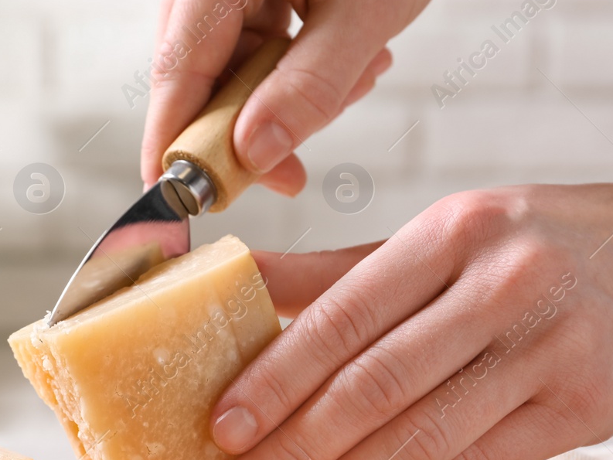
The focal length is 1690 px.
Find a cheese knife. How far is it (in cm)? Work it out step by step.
Pixel: (175, 193)
Endpoints: (58, 322), (288, 40)
Span in the image = sqrt((288 - 58)**2 + (322 - 40)**2) = 364 px
Actual span ~ 9.9 cm
Depth = focal length * actual span / span in the image = 1690 * 9.9 / 364 = 46.0 cm
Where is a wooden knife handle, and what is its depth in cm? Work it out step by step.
Pixel: (222, 124)
Endpoints: (210, 209), (267, 40)
Span in the image = sqrt((267 - 210)**2 + (209 - 40)**2) = 178 px
Actual span ~ 4.9 cm
Depth = focal length * actual span / span in the image = 1690 * 4.9 / 178 = 46.5 cm
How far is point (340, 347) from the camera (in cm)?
43.5
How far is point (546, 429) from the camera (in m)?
0.440
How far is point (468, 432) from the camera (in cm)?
43.5
